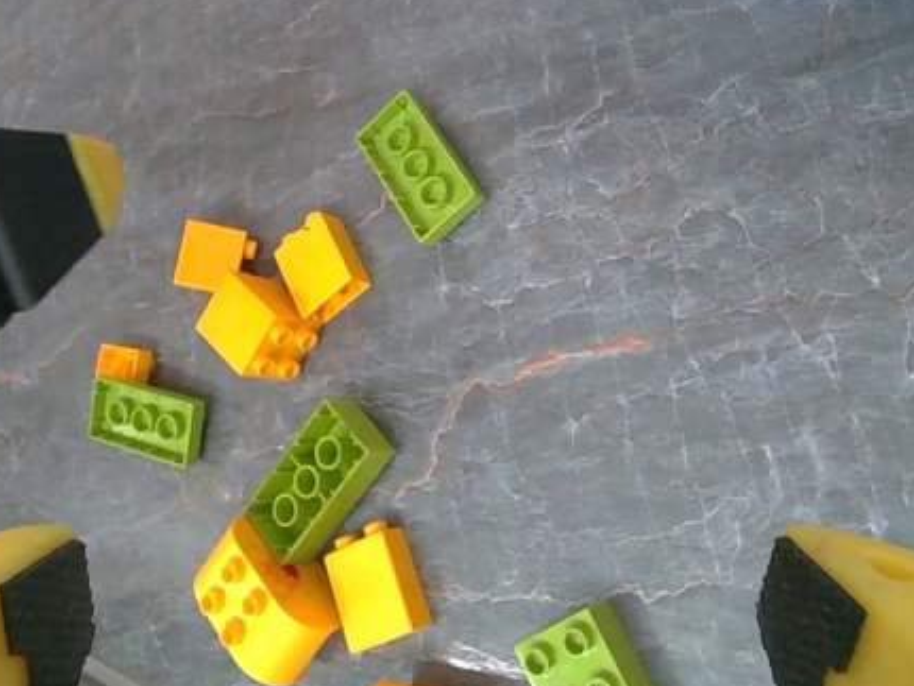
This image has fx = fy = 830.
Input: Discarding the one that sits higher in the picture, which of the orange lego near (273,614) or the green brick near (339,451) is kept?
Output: the orange lego
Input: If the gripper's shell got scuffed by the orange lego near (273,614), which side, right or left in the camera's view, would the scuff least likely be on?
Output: right
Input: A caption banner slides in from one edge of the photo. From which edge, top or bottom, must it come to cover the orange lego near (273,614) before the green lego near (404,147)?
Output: bottom
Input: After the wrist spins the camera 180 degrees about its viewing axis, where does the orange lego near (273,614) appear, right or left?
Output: right
